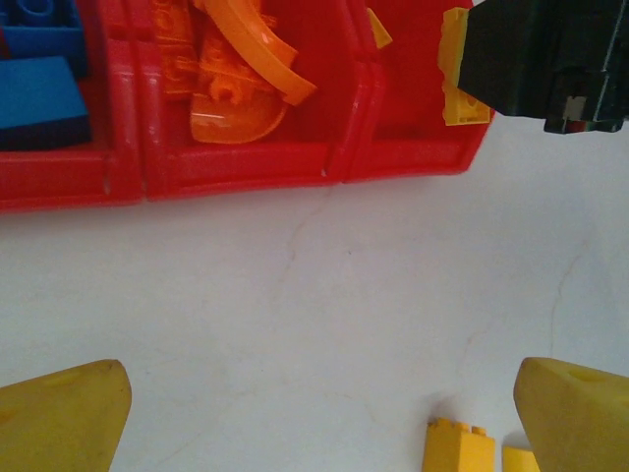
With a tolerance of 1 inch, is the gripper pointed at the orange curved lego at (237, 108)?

No.

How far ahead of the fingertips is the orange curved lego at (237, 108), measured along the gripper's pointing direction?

7.0 inches.

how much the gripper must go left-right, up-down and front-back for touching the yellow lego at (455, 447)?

Right: 3.5 inches / down: 6.3 inches / forward: 3.7 inches.

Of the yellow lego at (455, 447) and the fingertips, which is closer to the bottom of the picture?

The yellow lego at (455, 447).

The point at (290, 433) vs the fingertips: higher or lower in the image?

Lower.

